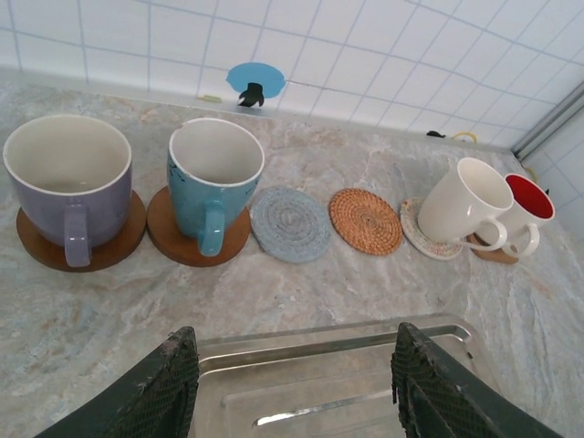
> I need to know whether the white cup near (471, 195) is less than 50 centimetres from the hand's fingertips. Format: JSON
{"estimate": true}
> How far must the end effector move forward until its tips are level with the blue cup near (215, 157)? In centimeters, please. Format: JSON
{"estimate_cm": 26.7}
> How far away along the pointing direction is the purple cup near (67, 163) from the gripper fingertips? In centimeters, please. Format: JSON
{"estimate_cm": 24.1}
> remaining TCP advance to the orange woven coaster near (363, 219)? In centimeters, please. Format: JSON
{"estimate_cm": 35.5}
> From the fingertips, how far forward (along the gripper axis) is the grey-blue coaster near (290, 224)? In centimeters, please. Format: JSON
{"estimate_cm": 30.9}
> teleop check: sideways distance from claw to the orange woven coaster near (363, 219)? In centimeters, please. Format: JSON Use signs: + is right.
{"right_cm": 9.4}
